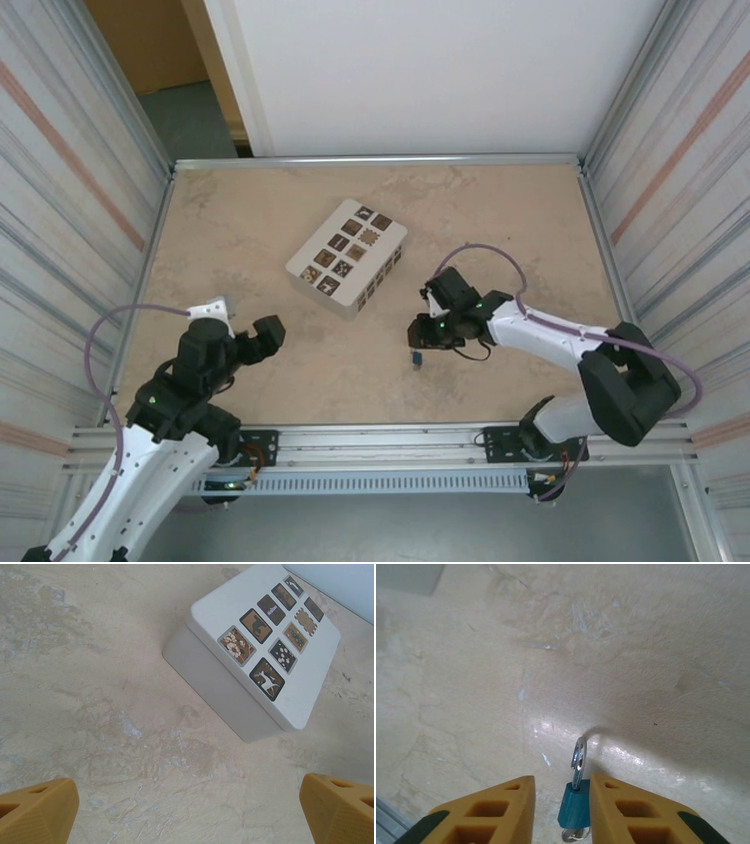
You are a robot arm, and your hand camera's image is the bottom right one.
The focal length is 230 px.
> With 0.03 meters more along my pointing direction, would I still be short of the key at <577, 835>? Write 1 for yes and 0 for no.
0
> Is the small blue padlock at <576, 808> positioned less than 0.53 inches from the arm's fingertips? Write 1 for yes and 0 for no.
0
